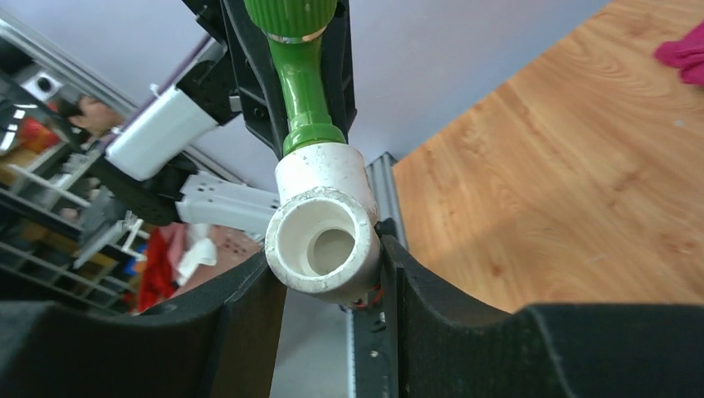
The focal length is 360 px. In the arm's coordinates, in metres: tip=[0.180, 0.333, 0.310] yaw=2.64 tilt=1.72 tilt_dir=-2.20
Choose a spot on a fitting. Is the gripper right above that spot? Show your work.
Fitting: pixel (321, 245)
Where the gripper would land: (334, 243)
Error right in the picture ≈ 0.006 m (measured in the arm's xy plane; from this camera angle, the point appears left of the landing spot)
Error up in the picture ≈ -0.015 m
Picture right, in the arm's axes = (cos(yaw), sin(yaw)) = (cos(2.64), sin(2.64)) = (-0.877, 0.481)
Picture up, in the arm's axes = (-sin(yaw), cos(yaw)) = (-0.481, -0.877)
Move = error right × picture right + error up × picture up = 0.006 × (-0.877, 0.481) + (-0.015) × (-0.481, -0.877) = (0.002, 0.016) m
New position = tip + move = (0.180, 0.333) + (0.002, 0.016) = (0.182, 0.349) m
Length of the move = √(0.002² + 0.016²) = 0.016 m
Lined up (within 0.02 m)? 0.016 < 0.02, so yes
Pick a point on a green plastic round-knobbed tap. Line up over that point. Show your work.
Green plastic round-knobbed tap: pixel (291, 20)
Where the gripper would land: (334, 243)
Error right in the picture ≈ 0.038 m (measured in the arm's xy plane; from this camera angle, the point appears left of the landing spot)
Error up in the picture ≈ 0.043 m
Picture right, in the arm's axes = (cos(yaw), sin(yaw)) = (cos(2.64), sin(2.64)) = (-0.877, 0.481)
Picture up, in the arm's axes = (-sin(yaw), cos(yaw)) = (-0.481, -0.877)
Move = error right × picture right + error up × picture up = 0.038 × (-0.877, 0.481) + 0.043 × (-0.481, -0.877) = (-0.054, -0.019) m
New position = tip + move = (0.180, 0.333) + (-0.054, -0.019) = (0.126, 0.314) m
Length of the move = √((-0.054)² + (-0.019)²) = 0.057 m
Lined up to begin with (within 0.02 m)? 0.057 ≥ 0.02, so no
